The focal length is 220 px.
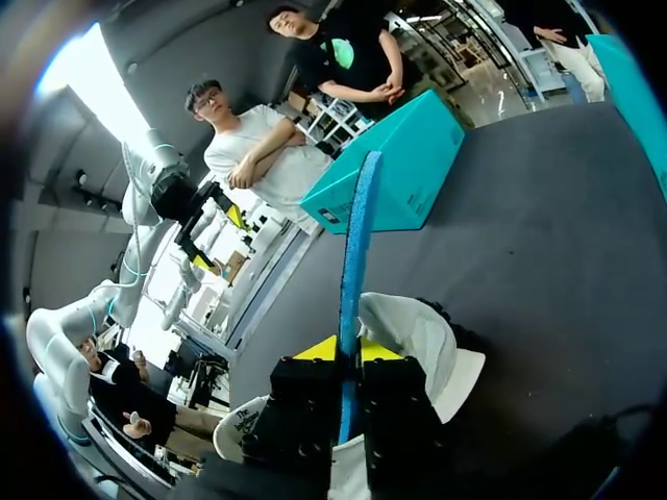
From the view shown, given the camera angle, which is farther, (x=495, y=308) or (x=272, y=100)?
(x=272, y=100)

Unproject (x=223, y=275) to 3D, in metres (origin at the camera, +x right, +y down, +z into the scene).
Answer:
(-2.539, 0.383, 3.870)

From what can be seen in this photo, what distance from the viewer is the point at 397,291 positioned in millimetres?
303

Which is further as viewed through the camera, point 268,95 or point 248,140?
point 268,95

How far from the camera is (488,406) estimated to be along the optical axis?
12.2cm

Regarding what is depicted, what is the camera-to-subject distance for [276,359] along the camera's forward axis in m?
0.45

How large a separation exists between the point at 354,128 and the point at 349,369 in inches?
172.94

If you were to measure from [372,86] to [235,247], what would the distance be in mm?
3993

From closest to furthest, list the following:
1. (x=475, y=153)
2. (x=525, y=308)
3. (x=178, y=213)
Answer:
1. (x=525, y=308)
2. (x=178, y=213)
3. (x=475, y=153)

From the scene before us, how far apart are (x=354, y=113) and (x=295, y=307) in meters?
3.82

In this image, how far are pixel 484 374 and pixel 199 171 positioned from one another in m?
5.12

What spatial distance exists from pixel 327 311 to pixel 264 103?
17.975 feet

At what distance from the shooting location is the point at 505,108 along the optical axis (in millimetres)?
1681

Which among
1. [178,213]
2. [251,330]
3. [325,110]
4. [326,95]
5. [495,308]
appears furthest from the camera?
[325,110]

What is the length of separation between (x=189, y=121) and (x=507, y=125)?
4.66 meters

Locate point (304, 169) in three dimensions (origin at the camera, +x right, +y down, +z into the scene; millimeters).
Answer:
(-204, -393, 919)

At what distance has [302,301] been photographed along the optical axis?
0.54 metres

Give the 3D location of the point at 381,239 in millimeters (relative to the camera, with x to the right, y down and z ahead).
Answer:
(63, -34, 425)

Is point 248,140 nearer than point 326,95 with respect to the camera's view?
Yes

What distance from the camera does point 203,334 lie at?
1.57 metres

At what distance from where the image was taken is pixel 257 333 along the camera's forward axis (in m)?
0.67

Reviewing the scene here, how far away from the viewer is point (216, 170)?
82.6 cm

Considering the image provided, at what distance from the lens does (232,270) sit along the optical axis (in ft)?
12.99
